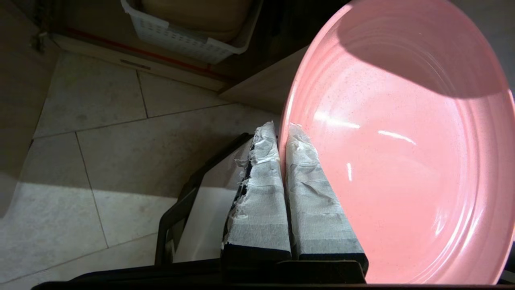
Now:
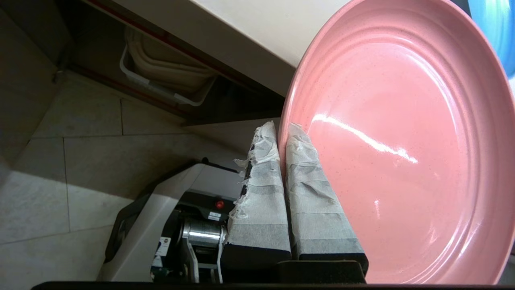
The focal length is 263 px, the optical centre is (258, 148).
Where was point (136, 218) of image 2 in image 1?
[186, 222]
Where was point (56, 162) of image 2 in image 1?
[73, 164]
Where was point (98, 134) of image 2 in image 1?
[118, 121]
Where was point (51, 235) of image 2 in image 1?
[87, 255]
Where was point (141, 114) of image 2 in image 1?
[165, 88]
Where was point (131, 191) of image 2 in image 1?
[171, 187]
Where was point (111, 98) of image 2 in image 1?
[125, 72]
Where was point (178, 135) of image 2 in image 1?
[216, 108]
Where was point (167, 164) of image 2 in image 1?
[209, 147]
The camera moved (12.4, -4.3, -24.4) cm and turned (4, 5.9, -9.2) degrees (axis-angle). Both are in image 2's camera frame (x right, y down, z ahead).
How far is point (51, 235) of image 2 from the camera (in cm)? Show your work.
Match in image 1: (87, 255)
Lens distortion: small
With the camera's turn undone = (87, 255) rotated by (-4, -5.9, 9.2) degrees = (21, 252)
Disparity in x = 21 - 51 = -30 px
Pixels from centre = 21 - 258 = -237 px
Depth = (focal length × move right - pixels from centre × move ahead) / disparity = (263 × 12.4 - (-237) × (-24.4)) / (-30) = (3261.2 - 5782.8) / (-30) = -2521.6 / (-30) = 84.1 cm
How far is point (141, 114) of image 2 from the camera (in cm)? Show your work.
Match in image 1: (165, 88)
Lens distortion: small
With the camera's turn undone = (165, 88) rotated by (-4, -5.9, 9.2) degrees = (145, 88)
Disparity in y = 88 - 114 = -26 px
Pixels from centre = 88 - 148 = -60 px
Depth = (focal length × move down - pixels from centre × move ahead) / disparity = (263 × (-4.3) - (-60) × (-24.4)) / (-26) = (-1130.9 - 1464) / (-26) = -2594.9 / (-26) = 99.8 cm
